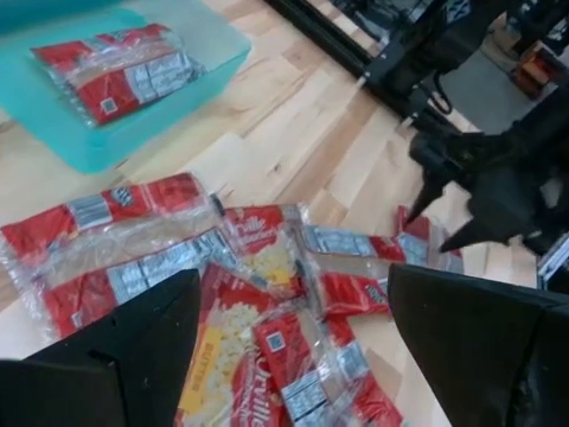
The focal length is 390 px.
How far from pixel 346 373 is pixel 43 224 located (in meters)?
0.283

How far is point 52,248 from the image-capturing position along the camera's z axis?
0.277 meters

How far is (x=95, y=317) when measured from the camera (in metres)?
0.268

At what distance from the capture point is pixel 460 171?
1.464 ft

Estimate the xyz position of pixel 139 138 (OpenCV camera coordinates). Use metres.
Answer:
(-0.141, -0.073, 0.363)

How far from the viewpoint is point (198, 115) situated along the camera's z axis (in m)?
0.452

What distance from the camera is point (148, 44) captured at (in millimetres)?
423

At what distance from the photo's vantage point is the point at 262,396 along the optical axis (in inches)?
11.67

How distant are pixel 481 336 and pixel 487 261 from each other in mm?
597

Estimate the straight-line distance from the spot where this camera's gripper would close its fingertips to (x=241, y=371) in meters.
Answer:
0.219

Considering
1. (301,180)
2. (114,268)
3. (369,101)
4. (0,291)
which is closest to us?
(0,291)

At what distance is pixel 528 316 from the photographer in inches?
2.57

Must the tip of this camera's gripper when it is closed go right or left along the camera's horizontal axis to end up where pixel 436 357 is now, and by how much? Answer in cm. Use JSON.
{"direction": "right", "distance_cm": 3.1}

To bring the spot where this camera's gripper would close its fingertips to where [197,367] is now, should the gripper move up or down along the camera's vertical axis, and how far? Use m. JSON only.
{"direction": "down", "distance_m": 0.094}

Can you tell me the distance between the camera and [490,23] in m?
0.569

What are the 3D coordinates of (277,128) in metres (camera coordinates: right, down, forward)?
(-0.010, -0.114, 0.517)

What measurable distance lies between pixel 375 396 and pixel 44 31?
501mm

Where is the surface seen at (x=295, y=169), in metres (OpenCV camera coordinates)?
(0.013, -0.056, 0.488)

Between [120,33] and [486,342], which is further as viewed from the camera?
[120,33]

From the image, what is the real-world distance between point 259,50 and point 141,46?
0.750 ft

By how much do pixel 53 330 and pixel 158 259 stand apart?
9.4 cm

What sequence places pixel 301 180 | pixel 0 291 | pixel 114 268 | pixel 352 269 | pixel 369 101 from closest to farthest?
pixel 0 291 < pixel 114 268 < pixel 352 269 < pixel 301 180 < pixel 369 101

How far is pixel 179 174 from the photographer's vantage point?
0.361 meters

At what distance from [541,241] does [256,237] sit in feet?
1.975

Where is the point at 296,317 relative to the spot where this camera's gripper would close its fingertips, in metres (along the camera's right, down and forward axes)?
(0.008, 0.073, 0.236)

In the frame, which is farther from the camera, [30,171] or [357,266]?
[357,266]
